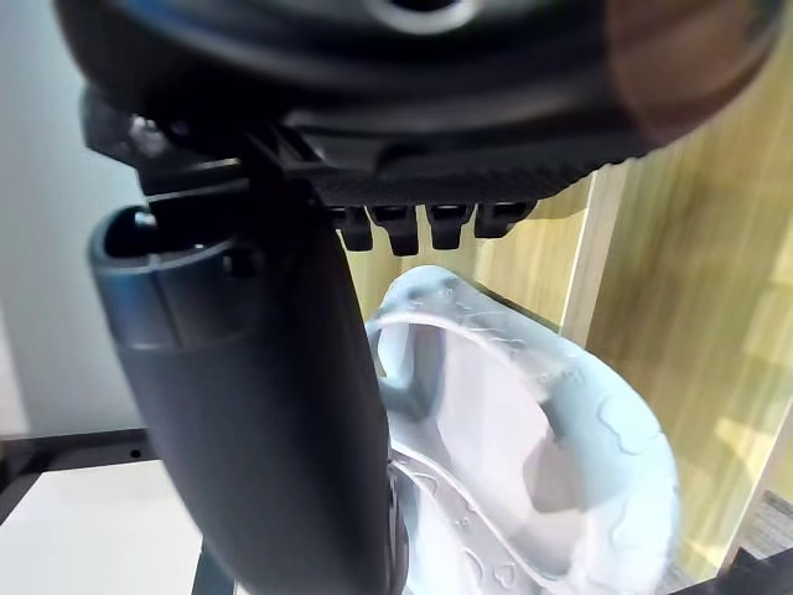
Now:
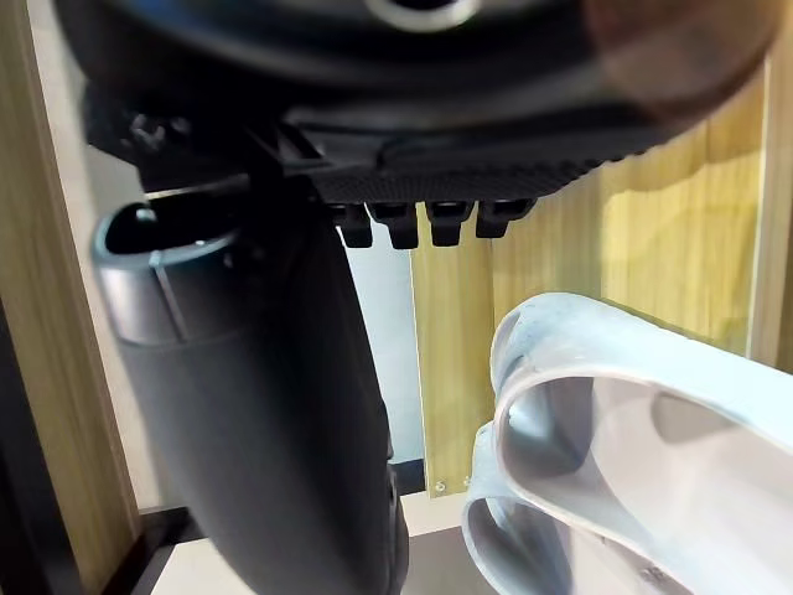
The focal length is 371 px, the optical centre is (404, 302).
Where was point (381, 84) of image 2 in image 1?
on the gripper
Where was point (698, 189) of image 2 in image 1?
hidden
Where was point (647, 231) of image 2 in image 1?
hidden
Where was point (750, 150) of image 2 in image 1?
hidden
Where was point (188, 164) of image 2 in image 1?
on the gripper
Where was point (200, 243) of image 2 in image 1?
on the gripper
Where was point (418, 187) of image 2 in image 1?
on the gripper
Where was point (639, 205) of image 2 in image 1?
hidden
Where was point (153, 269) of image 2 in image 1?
on the gripper
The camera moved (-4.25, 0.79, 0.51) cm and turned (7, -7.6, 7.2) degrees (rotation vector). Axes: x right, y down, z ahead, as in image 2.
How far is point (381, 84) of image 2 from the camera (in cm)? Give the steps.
Match in image 1: it moves with the camera, so can't triangulate
Depth by eye ≈ 4.4 cm
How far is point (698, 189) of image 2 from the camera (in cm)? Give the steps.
Match in image 1: hidden, so can't triangulate
Depth by eye ≈ 14.5 cm
